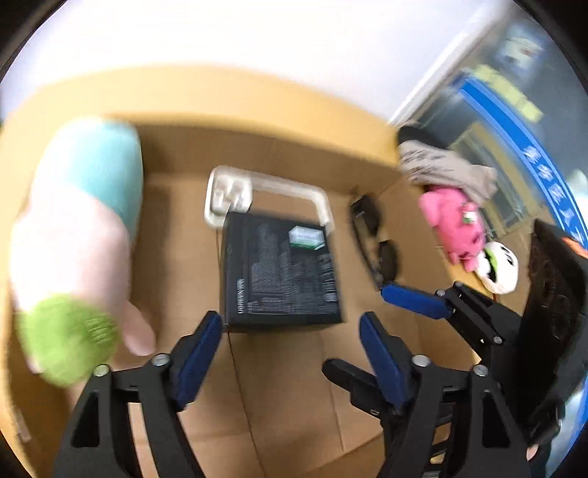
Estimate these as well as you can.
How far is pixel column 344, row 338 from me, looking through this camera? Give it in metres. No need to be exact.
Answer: 0.23
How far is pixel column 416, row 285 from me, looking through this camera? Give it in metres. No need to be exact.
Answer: 0.29
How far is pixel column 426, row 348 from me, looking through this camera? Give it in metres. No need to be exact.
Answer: 0.26
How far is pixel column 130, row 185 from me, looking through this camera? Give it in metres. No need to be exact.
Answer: 0.12
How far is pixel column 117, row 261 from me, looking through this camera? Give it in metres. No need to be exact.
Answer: 0.10
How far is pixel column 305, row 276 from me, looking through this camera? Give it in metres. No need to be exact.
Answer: 0.19
